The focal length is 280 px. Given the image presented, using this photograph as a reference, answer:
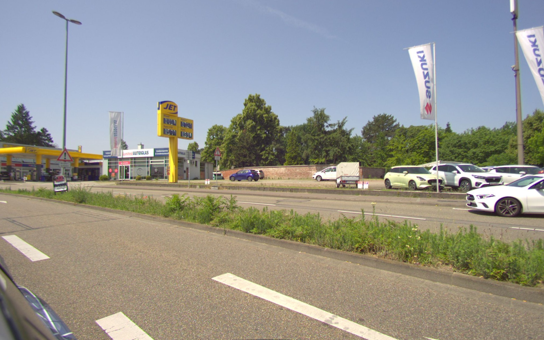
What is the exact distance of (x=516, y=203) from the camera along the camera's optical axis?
903 centimetres

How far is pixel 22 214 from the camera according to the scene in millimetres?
10824

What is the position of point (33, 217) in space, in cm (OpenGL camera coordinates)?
(-825, -167, -998)

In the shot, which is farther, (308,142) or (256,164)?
(256,164)

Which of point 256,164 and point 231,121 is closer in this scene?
point 256,164

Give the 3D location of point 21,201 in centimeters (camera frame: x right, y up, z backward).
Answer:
(-1440, -182, -1655)

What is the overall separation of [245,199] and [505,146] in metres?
64.0

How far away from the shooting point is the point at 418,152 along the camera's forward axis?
7330 cm

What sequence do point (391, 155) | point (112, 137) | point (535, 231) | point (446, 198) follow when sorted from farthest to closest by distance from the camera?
point (391, 155) > point (112, 137) > point (446, 198) > point (535, 231)

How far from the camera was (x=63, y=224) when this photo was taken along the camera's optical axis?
8511mm

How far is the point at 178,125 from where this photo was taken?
2885cm

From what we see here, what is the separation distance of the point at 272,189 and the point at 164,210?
1174cm

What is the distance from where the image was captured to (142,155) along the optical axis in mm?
42711

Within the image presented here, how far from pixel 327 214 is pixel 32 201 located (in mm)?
16855

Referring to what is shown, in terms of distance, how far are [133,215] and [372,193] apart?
40.6 ft

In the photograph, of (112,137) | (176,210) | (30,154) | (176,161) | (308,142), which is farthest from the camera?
(30,154)

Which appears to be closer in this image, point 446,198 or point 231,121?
point 446,198

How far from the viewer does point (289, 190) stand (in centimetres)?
1931

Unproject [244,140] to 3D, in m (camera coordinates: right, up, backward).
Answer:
(-4.58, 5.34, -54.57)

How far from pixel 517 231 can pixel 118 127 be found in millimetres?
34702

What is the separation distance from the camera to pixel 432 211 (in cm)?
1049

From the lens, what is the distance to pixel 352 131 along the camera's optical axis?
41746 millimetres

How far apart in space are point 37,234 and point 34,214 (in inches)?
191
